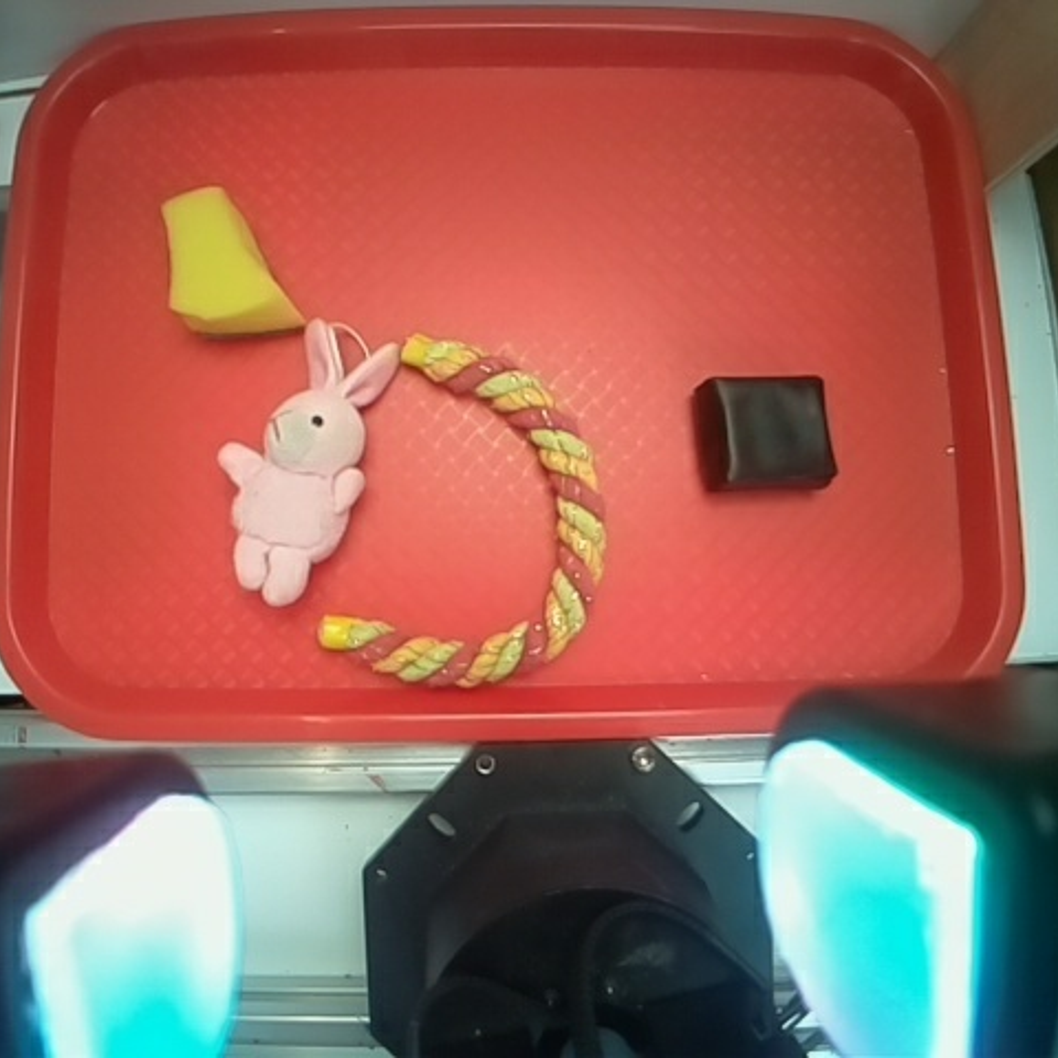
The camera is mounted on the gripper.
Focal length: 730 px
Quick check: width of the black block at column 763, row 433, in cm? 4.9 cm
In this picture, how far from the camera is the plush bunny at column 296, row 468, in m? 0.259 m
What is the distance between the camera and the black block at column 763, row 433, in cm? 27.2 cm
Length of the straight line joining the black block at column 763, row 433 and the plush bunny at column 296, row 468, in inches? 6.8 in
